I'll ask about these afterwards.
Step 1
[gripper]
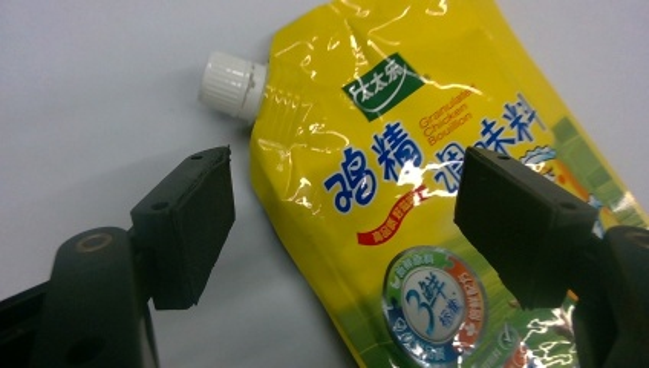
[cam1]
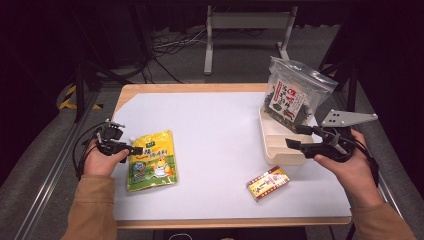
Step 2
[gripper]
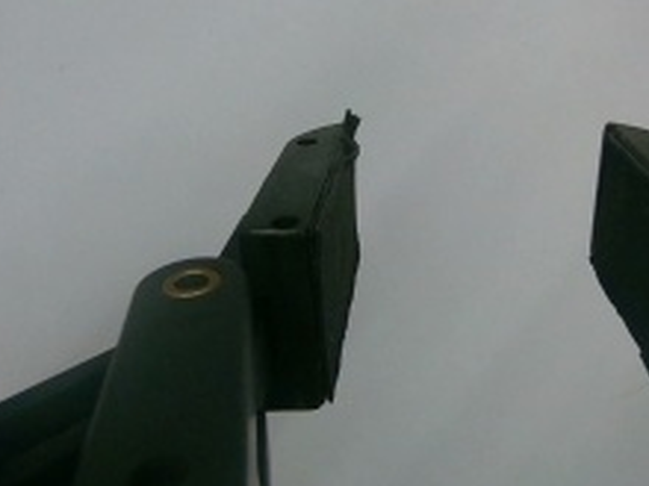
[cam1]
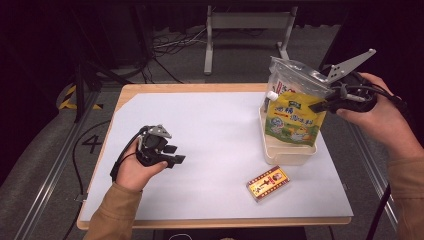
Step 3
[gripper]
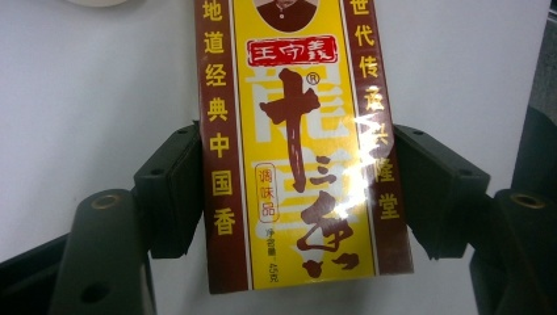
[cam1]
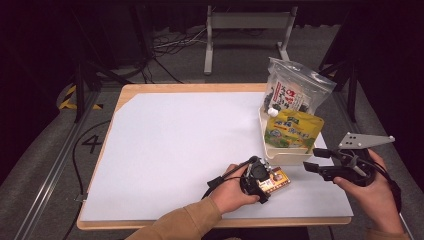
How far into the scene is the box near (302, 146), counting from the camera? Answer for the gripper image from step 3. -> 86mm
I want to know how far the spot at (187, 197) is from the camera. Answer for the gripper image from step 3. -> 70mm
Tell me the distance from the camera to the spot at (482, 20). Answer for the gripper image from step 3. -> 126mm
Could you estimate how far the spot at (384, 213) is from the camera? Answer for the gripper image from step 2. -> 208mm
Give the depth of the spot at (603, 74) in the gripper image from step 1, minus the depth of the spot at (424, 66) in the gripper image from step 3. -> 60mm
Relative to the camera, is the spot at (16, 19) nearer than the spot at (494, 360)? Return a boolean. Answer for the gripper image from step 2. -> false
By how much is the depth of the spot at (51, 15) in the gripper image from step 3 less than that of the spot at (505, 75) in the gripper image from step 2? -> 109mm
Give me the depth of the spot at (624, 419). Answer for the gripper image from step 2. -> 188mm
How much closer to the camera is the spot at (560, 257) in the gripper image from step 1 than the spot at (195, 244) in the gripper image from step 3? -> 27mm
